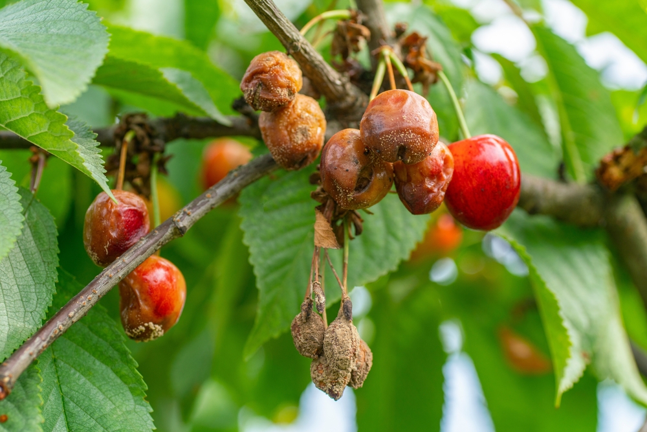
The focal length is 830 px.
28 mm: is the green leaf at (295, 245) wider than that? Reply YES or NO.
YES

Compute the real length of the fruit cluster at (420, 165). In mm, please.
46 mm

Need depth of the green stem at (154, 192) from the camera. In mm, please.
231 mm

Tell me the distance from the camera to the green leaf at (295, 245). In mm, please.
245 mm

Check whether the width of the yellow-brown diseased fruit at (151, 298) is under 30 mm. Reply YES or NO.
YES

